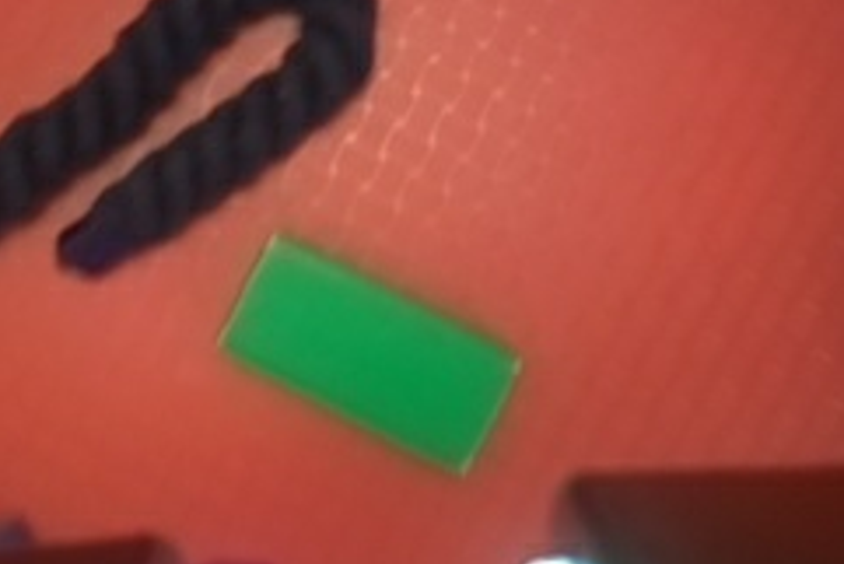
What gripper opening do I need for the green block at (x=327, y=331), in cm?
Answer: 2.9 cm
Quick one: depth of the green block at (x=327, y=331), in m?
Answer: 0.247 m
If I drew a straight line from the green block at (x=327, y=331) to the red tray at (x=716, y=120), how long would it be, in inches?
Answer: 3.9 in
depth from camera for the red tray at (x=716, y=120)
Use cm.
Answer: 26.1 cm
